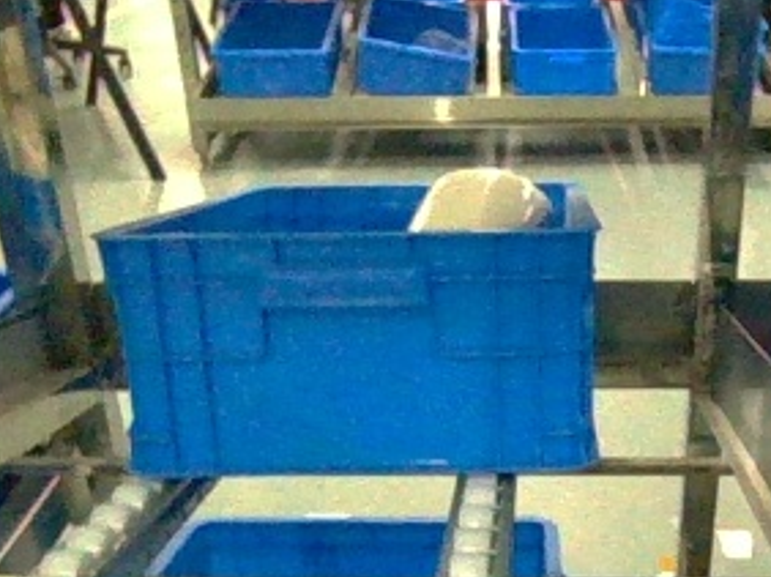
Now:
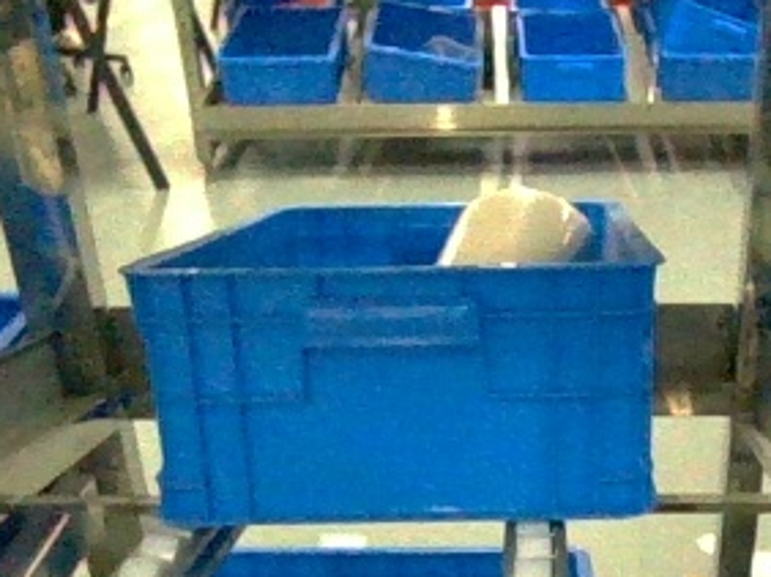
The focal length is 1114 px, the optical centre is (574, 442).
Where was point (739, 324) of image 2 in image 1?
[697, 300]
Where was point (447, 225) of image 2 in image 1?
[414, 203]
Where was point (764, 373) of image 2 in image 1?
[720, 347]
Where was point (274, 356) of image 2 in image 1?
[236, 316]
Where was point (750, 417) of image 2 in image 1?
[707, 389]
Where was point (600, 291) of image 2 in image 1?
[540, 256]
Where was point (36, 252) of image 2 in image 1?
[24, 233]
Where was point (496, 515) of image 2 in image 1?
[446, 468]
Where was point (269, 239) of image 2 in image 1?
[243, 214]
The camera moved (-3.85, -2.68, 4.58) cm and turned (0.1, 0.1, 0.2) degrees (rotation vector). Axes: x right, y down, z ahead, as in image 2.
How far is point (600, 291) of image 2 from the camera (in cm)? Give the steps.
In image 1: (540, 256)
Lens distortion: small
With the camera's turn undone = (540, 256) rotated by (-0.1, -0.1, -0.2) degrees = (537, 258)
Shift in x = 537 − 600 = -63 px
Pixels from centre = 537 − 574 = -37 px
Depth = (focal length × move right − pixels from centre × move ahead) / shift = (1114 × (-3.85) − (-37) × 4.58) / (-63) = (-4288.9 − (-169.46)) / (-63) = -4119.44 / (-63) = 65.4 cm
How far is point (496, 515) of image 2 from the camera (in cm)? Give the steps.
In image 1: (446, 468)
Lens distortion: small
With the camera's turn undone = (446, 468) rotated by (-0.1, -0.1, -0.2) degrees = (444, 470)
Shift in x = 444 − 496 = -52 px
Pixels from centre = 444 − 574 = -130 px
Depth = (focal length × move right − pixels from centre × move ahead) / shift = (1114 × (-3.85) − (-130) × 4.58) / (-52) = (-4288.9 − (-595.4)) / (-52) = -3693.5 / (-52) = 71.0 cm
